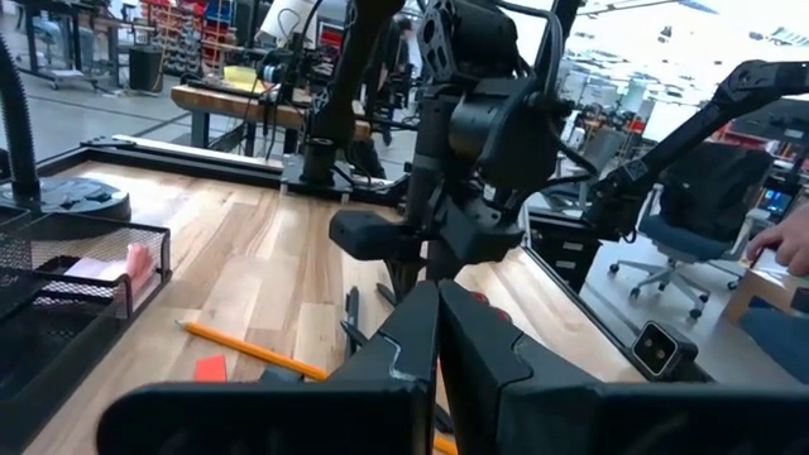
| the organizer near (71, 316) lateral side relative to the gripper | Left |
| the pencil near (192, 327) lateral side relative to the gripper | Left |
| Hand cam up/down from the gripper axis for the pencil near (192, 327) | Down |
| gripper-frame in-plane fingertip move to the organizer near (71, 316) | 0.265 m left, 0.110 m down |
